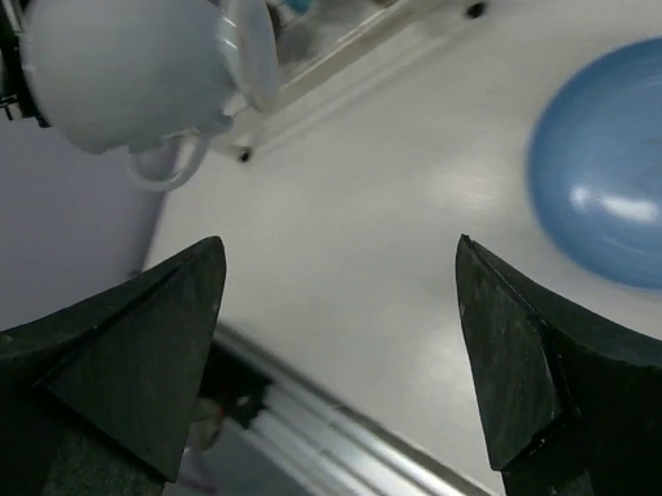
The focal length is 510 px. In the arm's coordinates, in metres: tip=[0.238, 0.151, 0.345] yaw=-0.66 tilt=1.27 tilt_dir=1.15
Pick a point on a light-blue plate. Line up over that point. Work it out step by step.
Light-blue plate: at (646, 169)
Spot straight below the gripper: (622, 313)
Gap right in the picture ≈ 0.035 m
Gap up in the picture ≈ 0.110 m
Picture right, in the arm's axes = (cos(yaw), sin(yaw)) = (cos(-0.66), sin(-0.66)) = (0.790, -0.613)
Picture up, in the arm's axes = (-sin(yaw), cos(yaw)) = (0.613, 0.790)
Move = gap right × picture right + gap up × picture up = 0.035 × (0.790, -0.613) + 0.110 × (0.613, 0.790) = (0.095, 0.065) m
Goal = tip + move = (0.238, 0.151) + (0.095, 0.065) = (0.333, 0.216) m
Length of the move = √(0.095² + 0.065²) = 0.115 m
Lined up before moving (within 0.02 m)? 0.115 ≥ 0.02, so no
